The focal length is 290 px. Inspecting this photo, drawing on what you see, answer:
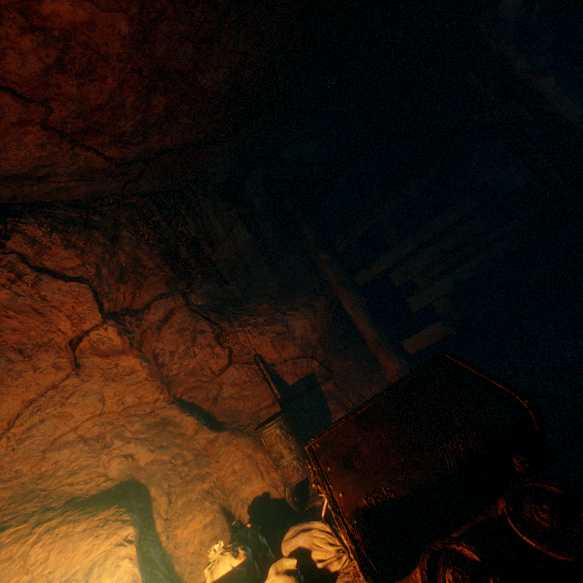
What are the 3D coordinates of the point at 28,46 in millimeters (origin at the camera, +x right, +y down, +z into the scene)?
(-2088, -1951, 2316)

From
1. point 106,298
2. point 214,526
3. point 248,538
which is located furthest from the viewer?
point 106,298

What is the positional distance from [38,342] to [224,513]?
11.5 feet

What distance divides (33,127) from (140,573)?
447 centimetres

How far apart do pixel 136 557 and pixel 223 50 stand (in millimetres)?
5205

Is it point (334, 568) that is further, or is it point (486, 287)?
point (486, 287)

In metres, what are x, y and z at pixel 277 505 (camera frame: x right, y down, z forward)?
(-0.20, 3.07, 4.20)

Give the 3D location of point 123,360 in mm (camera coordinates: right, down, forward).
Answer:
(-2513, 1029, 4359)

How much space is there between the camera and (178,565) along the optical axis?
11.5 feet

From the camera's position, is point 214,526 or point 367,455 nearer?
point 367,455

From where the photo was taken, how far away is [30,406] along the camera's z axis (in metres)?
3.90

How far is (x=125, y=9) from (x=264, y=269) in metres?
4.18

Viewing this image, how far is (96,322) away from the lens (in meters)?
4.07

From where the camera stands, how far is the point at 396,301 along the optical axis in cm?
639

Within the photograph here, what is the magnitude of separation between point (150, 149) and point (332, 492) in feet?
14.1

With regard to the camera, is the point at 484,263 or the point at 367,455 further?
the point at 484,263

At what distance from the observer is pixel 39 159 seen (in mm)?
3250

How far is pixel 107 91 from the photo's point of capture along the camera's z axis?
2.93 meters

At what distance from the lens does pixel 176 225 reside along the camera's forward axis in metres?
4.89

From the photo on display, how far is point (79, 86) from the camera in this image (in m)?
2.77

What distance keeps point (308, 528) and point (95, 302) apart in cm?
384

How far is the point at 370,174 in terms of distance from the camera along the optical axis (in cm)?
596

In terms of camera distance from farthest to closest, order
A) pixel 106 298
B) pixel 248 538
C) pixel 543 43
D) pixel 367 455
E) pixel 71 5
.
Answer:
pixel 543 43, pixel 106 298, pixel 248 538, pixel 71 5, pixel 367 455
